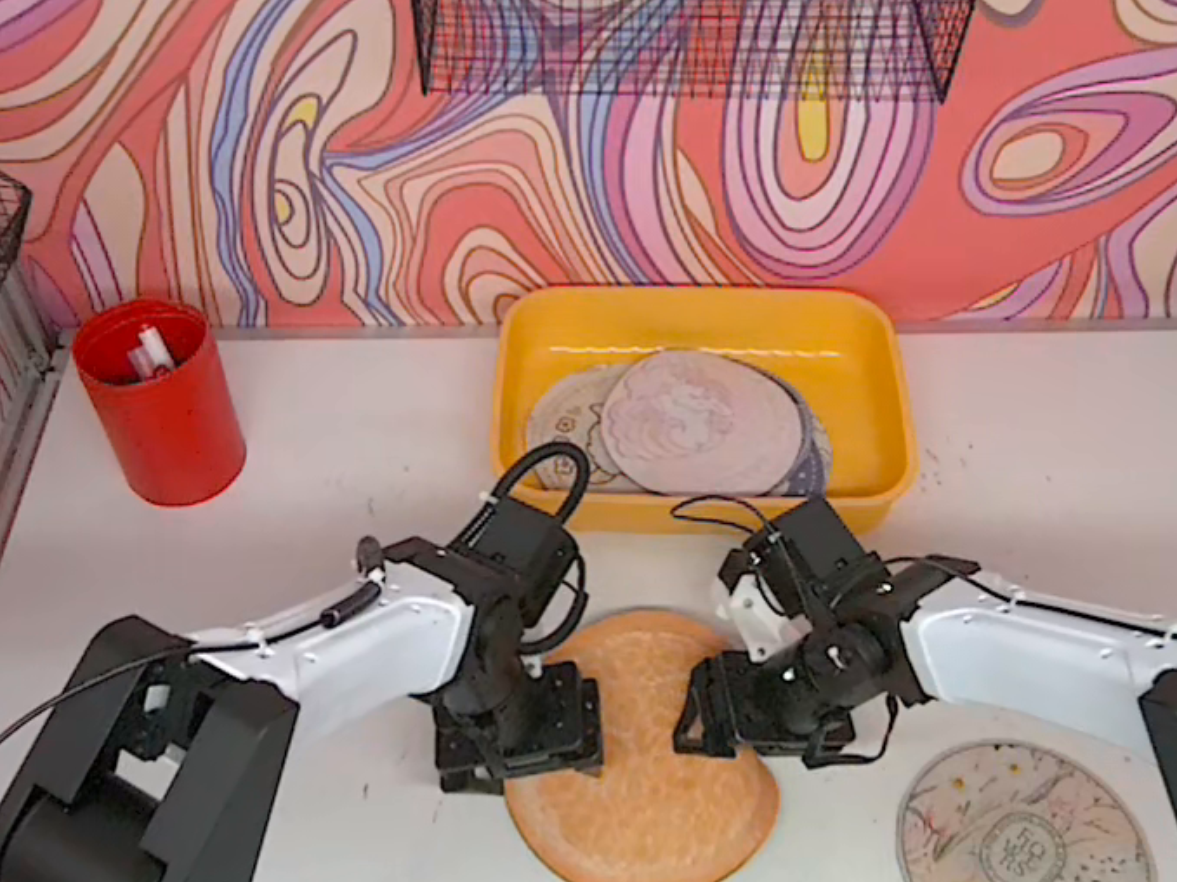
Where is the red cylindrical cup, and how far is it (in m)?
(158, 375), 1.017 m
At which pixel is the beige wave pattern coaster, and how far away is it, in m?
(1019, 860), 0.898 m
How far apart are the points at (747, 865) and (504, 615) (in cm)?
30.3
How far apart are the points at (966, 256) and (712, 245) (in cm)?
23.9
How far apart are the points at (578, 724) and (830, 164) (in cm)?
57.4
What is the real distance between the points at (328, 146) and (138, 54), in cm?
16.9
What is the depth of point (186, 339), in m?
1.04
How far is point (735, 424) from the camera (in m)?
1.13
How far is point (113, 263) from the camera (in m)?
1.21
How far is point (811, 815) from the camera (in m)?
0.92
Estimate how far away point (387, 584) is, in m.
0.67
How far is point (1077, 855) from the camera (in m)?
0.90
